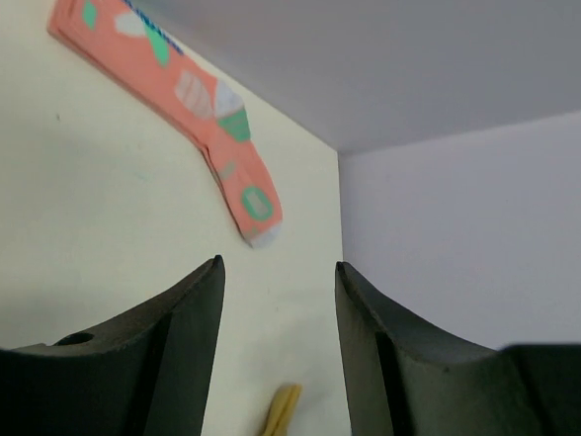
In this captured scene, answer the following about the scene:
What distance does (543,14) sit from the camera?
42.0 centimetres

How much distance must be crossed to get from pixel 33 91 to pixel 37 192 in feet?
0.27

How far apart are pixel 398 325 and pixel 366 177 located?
2.639 feet

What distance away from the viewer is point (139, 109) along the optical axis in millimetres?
397

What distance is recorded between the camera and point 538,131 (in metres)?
0.70

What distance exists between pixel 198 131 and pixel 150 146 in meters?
0.07

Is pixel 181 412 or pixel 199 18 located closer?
pixel 181 412

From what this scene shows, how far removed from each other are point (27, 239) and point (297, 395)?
424mm

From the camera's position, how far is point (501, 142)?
0.73 metres

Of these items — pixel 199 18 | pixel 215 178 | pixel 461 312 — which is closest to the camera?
pixel 199 18

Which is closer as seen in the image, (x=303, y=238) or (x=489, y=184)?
(x=303, y=238)

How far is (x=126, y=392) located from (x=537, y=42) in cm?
57.8

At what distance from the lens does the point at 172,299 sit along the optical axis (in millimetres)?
101

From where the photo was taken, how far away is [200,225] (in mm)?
458

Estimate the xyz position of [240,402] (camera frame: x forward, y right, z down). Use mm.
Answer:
(488, -63, 235)

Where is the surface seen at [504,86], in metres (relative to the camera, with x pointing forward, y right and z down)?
(0.579, 0.324, -0.199)

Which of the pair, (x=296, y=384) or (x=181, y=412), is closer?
(x=181, y=412)

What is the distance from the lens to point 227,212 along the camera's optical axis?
50.5cm

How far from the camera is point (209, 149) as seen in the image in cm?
46.8

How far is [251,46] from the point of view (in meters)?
0.48

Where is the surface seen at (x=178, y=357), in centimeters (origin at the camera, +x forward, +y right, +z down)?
(9.2, -2.7, 3.3)

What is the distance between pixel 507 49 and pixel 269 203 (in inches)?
14.38

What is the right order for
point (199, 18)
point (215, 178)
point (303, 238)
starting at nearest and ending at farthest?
point (199, 18)
point (215, 178)
point (303, 238)
